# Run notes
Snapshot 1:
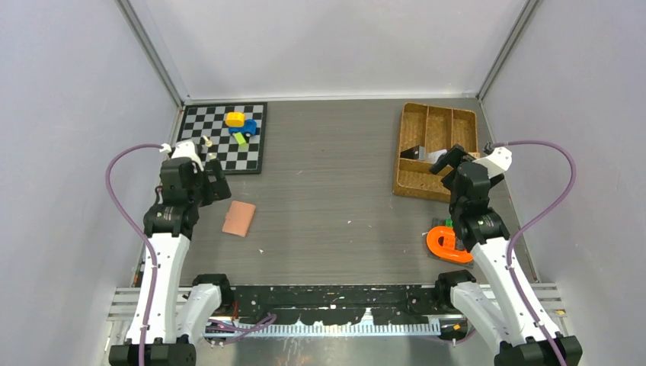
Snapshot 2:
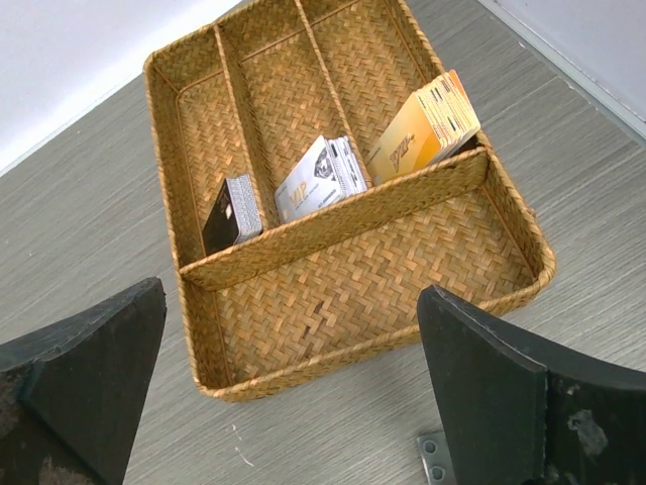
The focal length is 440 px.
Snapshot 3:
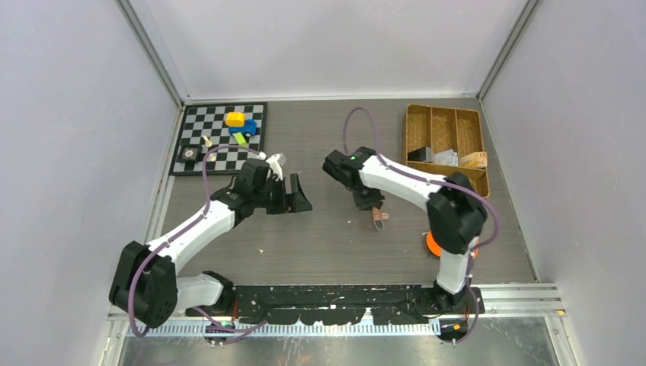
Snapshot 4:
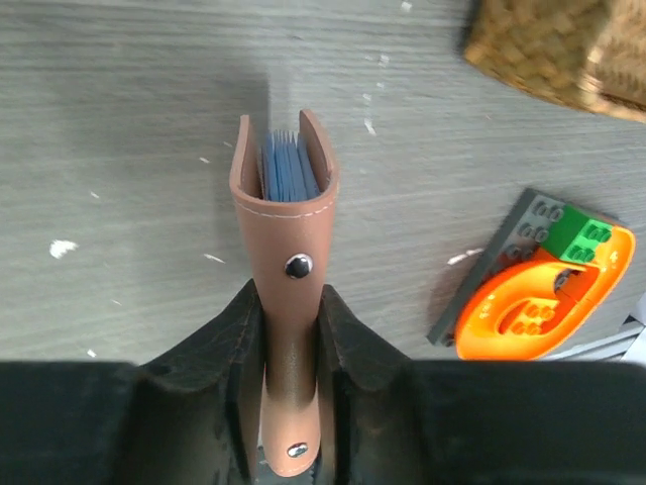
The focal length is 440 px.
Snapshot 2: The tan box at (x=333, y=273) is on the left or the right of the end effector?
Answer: right
